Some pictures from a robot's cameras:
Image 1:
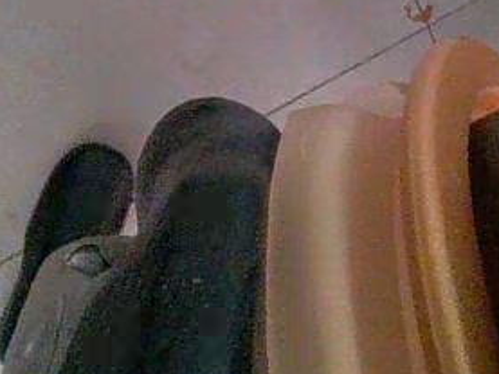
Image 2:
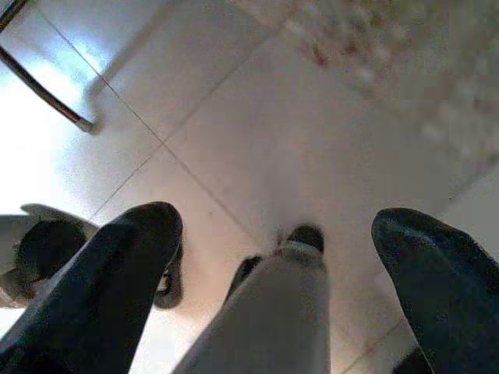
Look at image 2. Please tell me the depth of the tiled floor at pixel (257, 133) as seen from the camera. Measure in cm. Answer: Maybe 63.1cm.
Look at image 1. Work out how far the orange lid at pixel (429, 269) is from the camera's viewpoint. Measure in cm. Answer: Approximately 6.8cm.
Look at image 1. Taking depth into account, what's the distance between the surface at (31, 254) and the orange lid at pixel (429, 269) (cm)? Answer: approx 57.8cm
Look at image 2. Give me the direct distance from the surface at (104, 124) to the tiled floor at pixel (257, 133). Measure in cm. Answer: Just about 34.2cm.
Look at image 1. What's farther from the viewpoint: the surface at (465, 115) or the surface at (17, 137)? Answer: The surface at (17, 137) is further.
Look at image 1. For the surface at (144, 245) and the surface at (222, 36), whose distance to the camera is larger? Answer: The surface at (222, 36) is deeper.
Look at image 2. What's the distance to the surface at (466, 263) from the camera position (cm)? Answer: Looks like 6.6cm.
